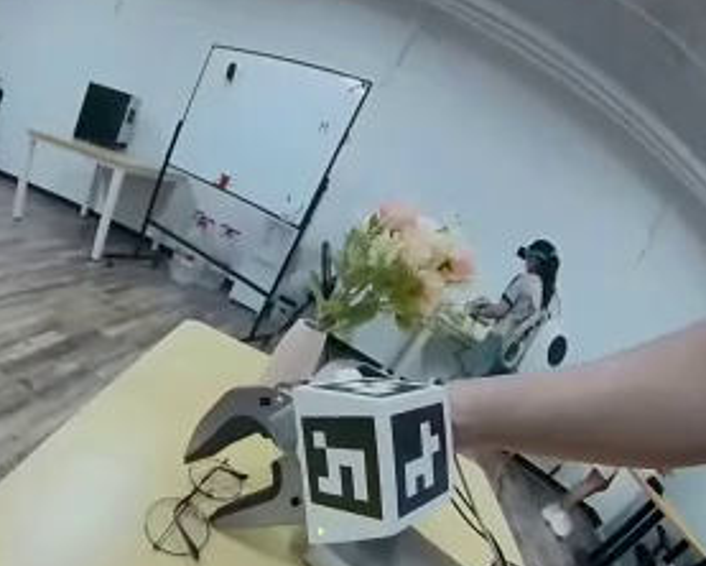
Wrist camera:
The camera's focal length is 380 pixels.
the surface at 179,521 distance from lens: 0.25 metres
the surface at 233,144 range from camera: 2.58 metres
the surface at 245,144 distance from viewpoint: 2.55 metres
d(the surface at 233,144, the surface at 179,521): 2.68 metres
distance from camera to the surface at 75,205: 3.50 metres
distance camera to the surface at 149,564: 0.20 metres
